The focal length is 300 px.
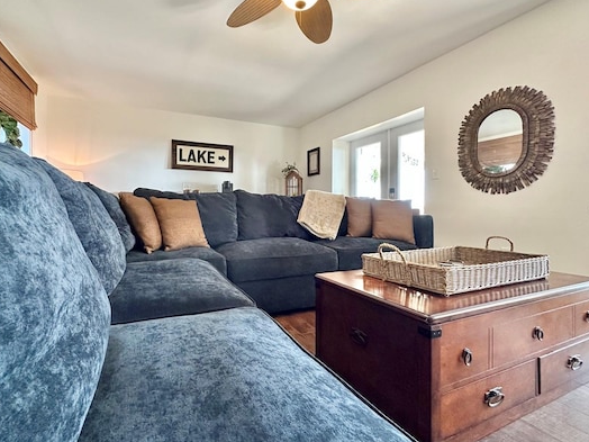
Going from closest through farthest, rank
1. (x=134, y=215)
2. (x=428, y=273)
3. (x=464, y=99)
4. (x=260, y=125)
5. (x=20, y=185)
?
(x=20, y=185) < (x=428, y=273) < (x=134, y=215) < (x=464, y=99) < (x=260, y=125)

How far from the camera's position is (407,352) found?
952 mm

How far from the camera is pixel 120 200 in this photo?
1.99m

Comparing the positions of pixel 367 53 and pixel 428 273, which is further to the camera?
pixel 367 53

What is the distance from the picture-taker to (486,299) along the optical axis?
1.04m

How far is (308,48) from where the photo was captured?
2854 mm

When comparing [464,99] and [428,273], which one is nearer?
[428,273]

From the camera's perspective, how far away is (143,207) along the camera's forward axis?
6.42 ft

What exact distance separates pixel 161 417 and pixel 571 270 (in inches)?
113

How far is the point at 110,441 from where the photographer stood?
371 millimetres

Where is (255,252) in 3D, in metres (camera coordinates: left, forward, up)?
(0.28, 2.05, -0.21)

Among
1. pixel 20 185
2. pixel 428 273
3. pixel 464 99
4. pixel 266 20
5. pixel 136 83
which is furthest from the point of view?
pixel 136 83

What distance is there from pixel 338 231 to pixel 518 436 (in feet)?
6.43

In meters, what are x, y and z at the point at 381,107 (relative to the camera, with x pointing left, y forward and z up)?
(-1.10, 3.84, 1.47)

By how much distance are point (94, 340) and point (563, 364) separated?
5.33 ft

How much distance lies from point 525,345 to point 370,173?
139 inches

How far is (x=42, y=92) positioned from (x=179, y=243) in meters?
3.59

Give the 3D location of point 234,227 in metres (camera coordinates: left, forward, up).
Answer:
(0.52, 2.45, -0.05)

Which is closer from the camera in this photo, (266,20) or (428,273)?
(428,273)

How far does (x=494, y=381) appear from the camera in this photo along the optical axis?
3.43 ft

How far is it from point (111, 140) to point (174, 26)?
254cm

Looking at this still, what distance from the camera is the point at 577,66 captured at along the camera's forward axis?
7.36 feet

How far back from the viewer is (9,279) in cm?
28
